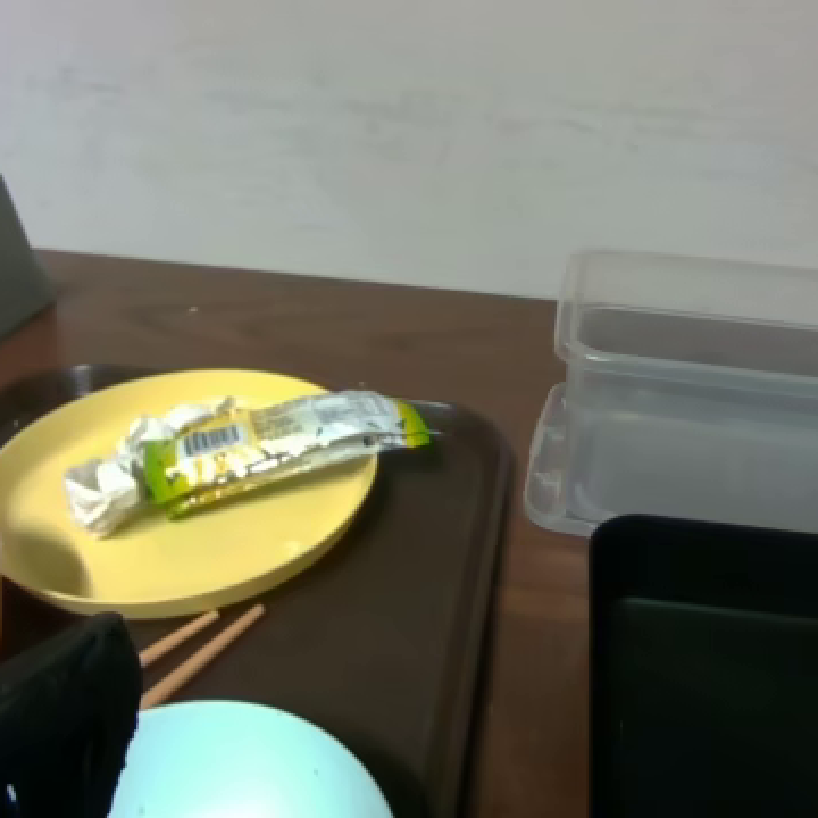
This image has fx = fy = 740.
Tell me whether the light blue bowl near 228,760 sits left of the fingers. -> Yes.
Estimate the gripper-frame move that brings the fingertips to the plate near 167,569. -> It's 0.143 m to the left, 0.131 m down and 0.194 m forward.
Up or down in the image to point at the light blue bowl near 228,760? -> Down.
